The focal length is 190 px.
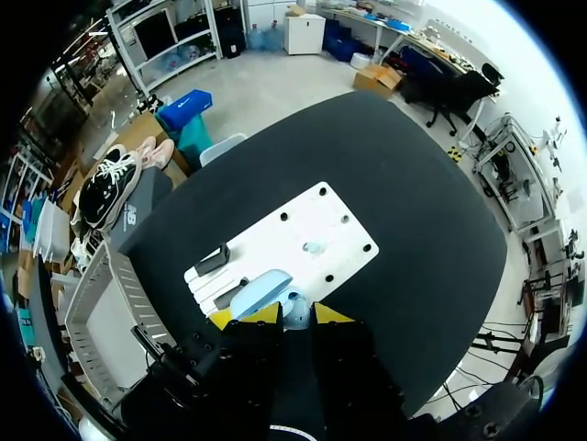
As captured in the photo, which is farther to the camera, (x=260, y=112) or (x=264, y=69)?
(x=264, y=69)

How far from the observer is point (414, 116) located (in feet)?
4.909

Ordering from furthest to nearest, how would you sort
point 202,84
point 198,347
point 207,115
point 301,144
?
point 202,84 > point 207,115 > point 301,144 > point 198,347

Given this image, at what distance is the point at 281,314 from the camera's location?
0.328 ft

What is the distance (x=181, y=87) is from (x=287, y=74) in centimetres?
135.6

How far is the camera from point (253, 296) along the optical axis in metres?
0.100

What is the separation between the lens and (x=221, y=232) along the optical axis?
12.41 inches

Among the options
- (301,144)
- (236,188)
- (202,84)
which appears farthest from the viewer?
(202,84)

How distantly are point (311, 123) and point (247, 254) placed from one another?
0.316 metres

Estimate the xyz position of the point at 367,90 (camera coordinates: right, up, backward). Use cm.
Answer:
(22.4, 45.1, -47.3)

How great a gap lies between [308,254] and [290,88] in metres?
1.870

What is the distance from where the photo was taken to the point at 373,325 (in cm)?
27.9

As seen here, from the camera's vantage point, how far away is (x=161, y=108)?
0.867m

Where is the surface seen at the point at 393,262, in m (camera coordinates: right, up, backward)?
(0.170, -0.056, -0.309)

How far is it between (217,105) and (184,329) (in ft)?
6.204

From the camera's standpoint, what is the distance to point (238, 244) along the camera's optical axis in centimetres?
30.2

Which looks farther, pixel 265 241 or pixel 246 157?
pixel 246 157

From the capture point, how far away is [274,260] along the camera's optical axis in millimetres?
297

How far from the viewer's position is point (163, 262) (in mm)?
297

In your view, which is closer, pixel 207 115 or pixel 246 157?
pixel 246 157

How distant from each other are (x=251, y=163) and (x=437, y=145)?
1.618 feet

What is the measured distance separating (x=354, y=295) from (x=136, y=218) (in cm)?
63.3

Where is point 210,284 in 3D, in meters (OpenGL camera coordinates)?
(-0.141, -0.087, -0.284)
